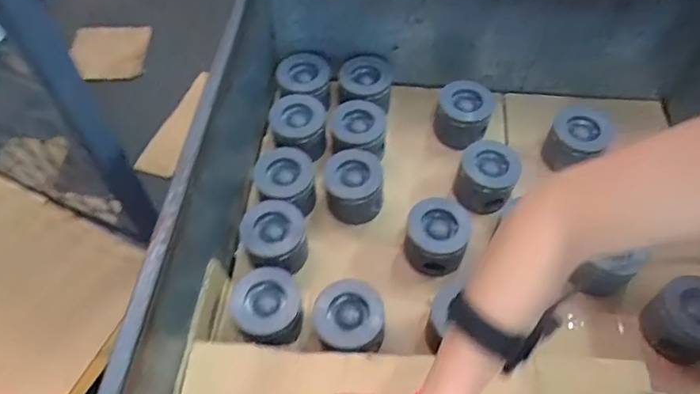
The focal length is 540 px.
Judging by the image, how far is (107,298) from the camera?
1.087m

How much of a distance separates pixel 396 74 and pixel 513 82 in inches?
8.60

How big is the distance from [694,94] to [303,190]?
27.93 inches

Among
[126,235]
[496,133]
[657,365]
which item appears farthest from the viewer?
[126,235]

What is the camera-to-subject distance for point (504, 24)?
33.60 inches

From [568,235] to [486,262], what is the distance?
6.8 cm

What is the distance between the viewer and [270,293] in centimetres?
69.9

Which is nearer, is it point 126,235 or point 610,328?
point 610,328

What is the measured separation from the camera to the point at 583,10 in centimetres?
81.0

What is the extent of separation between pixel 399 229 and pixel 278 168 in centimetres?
21.1

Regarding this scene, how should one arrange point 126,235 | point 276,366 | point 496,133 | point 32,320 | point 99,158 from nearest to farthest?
1. point 276,366
2. point 99,158
3. point 496,133
4. point 32,320
5. point 126,235

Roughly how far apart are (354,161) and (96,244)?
25.05 inches

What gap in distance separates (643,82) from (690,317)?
44.6 cm

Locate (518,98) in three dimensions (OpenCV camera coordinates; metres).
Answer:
(0.314, -0.184, 0.994)

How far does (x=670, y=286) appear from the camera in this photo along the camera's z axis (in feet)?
2.300

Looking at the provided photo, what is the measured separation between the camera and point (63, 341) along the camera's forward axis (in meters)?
1.023

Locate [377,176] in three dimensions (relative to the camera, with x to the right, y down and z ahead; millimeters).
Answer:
(42, -33, 831)

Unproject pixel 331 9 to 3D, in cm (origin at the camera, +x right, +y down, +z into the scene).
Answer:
(-3.0, -30.6, 87.1)

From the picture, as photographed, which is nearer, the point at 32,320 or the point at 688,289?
the point at 688,289

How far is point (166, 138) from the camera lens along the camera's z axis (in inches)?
53.26

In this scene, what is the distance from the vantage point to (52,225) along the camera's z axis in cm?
110.7

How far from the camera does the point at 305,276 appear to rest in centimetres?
80.0

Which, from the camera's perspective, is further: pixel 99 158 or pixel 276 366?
pixel 99 158
